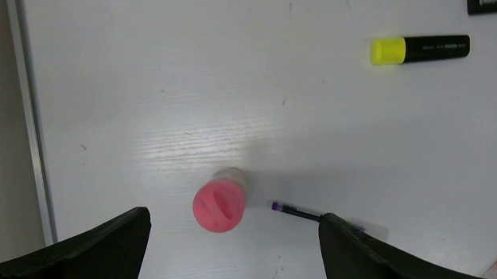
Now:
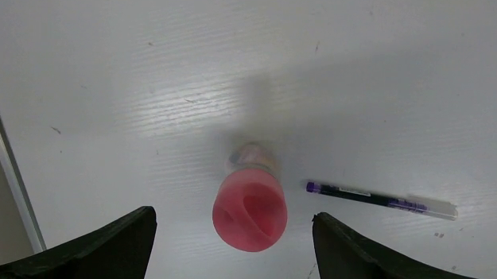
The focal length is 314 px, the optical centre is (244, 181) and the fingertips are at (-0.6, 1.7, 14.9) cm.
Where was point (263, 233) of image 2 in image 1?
[227, 218]
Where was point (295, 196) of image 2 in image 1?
[261, 212]
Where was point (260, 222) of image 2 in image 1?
[225, 211]
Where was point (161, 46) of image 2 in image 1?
[171, 94]
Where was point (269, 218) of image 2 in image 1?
[232, 210]
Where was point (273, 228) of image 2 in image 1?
[234, 217]
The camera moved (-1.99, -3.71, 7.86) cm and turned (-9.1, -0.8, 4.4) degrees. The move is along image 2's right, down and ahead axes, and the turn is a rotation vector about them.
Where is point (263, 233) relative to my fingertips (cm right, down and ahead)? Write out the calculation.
In image 1: (227, 218)
Lens distortion: small
Corrected for the turn = (227, 218) rotated by (9.1, 0.8, -4.4) degrees = (232, 169)
Shift in y = 169 − 233 = -64 px
Pixels from centre = 169 − 181 = -12 px
Depth = (focal length × move down − pixels from centre × move ahead) ÷ shift = (314 × (-3.71) − (-12) × 7.86) ÷ (-64) = (-1164.94 − (-94.32)) ÷ (-64) = -1070.62 ÷ (-64) = 16.7 cm
Right of the camera = (x − centre x) × depth ÷ focal length = (263 − 244) × 16.7 ÷ 314 = 1.0 cm
Down from the camera = (y − centre y) × depth ÷ focal length = (233 − 181) × 16.7 ÷ 314 = 2.8 cm
Offset = (right, down, depth) − fingertips = (1.0, 2.8, 16.7) − (-0.6, 1.7, 14.9) = (1.6, 1.1, 1.8) cm
If I closed now, would that point be between the fingertips? no
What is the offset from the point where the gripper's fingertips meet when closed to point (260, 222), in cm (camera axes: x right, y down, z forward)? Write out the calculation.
In image 1: (225, 211)
Lens distortion: small
Corrected for the turn = (225, 211) rotated by (9.1, 0.8, -4.4) degrees = (230, 162)
Shift in y = 162 − 222 = -60 px
Pixels from centre = 162 − 181 = -19 px
Depth = (focal length × move down − pixels from centre × move ahead) ÷ shift = (314 × (-3.71) − (-19) × 7.86) ÷ (-60) = (-1164.94 − (-149.34)) ÷ (-60) = -1015.6 ÷ (-60) = 16.9 cm
Right of the camera = (x − centre x) × depth ÷ focal length = (260 − 244) × 16.9 ÷ 314 = 0.9 cm
Down from the camera = (y − centre y) × depth ÷ focal length = (222 − 181) × 16.9 ÷ 314 = 2.2 cm
Offset = (right, down, depth) − fingertips = (0.9, 2.2, 16.9) − (-0.6, 1.7, 14.9) = (1.5, 0.5, 2.0) cm
If I closed now, would that point be between the fingertips? maybe
